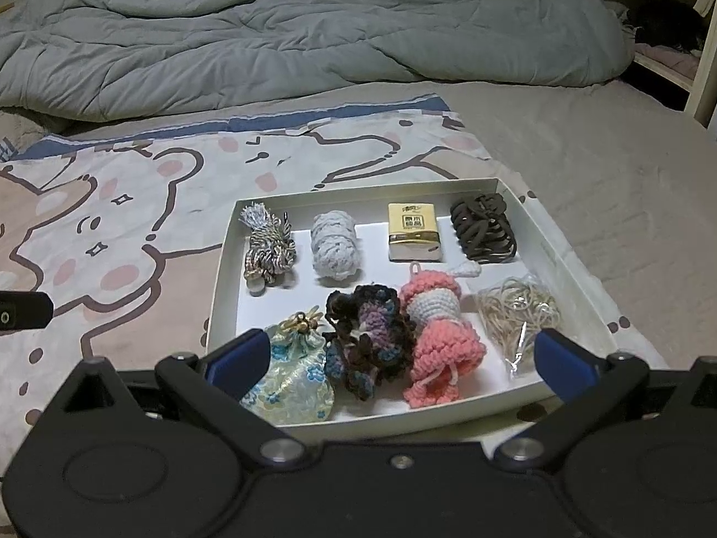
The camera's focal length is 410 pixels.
distance from the pink crocheted doll near 450,351 to the pale yarn ball near 334,237:
17.3 centimetres
the pink crocheted doll distance from lens:
28.9 centimetres
